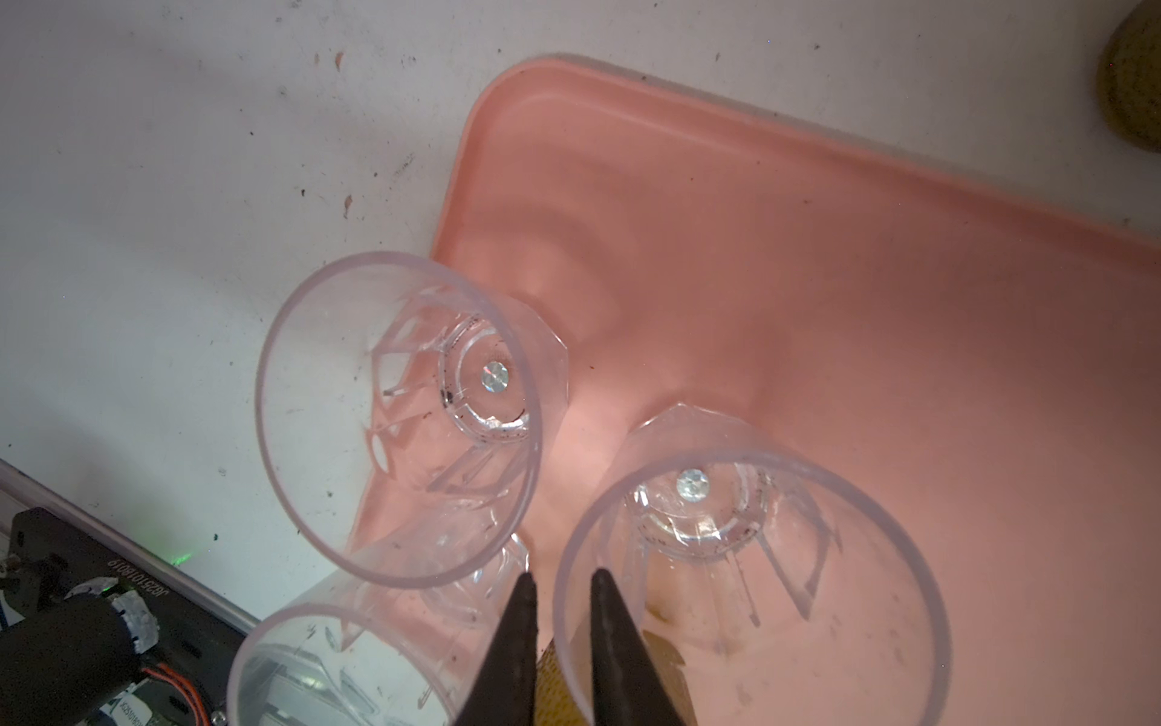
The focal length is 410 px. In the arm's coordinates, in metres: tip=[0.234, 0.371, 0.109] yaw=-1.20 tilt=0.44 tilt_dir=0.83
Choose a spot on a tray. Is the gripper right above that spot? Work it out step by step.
Tray: at (751, 270)
Going straight down, the gripper lands at: (606, 464)
Offset right in the image ≈ 0.059 m
Offset up in the image ≈ 0.082 m
Image right, in the arm's axes = (cos(yaw), sin(yaw)) = (cos(-1.20), sin(-1.20)) = (0.362, -0.932)
Image up, in the arm's axes = (-sin(yaw), cos(yaw)) = (0.932, 0.362)
Move = offset right × image right + offset up × image up = 0.059 × (0.362, -0.932) + 0.082 × (0.932, 0.362) = (0.098, -0.025) m
New position = tip + move = (0.234, 0.371) + (0.098, -0.025) = (0.332, 0.346) m
Distance to move = √(0.098² + (-0.025)²) = 0.101 m
Lined up (within 0.02 m)? 0.101 ≥ 0.02, so no
